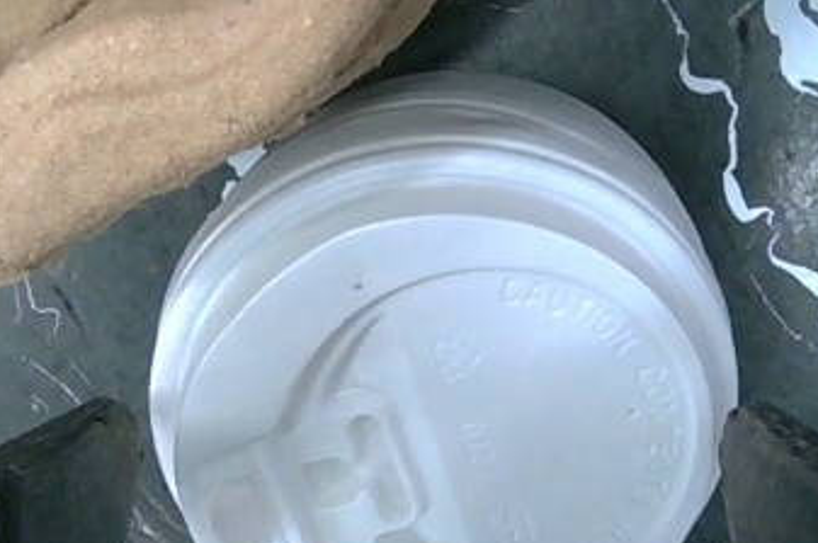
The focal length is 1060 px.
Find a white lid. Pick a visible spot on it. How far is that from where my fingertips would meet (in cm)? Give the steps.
Where the fingertips would meet: pixel (421, 423), depth ≈ 14.9 cm
White lid: pixel (442, 367), depth ≈ 14.1 cm
Ahead = object depth - fingertip depth = 14.1 - 14.9 = -0.8 cm
Right of the fingertips ≈ 0.3 cm
Down from the fingertips ≈ -0.8 cm
Total distance = √(ahead² + right² + down²) = √((-0.8)² + 0.3² + (-0.8)²) = 1.2 cm
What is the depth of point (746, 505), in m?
0.14
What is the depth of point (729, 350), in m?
0.15
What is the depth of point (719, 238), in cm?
18.7
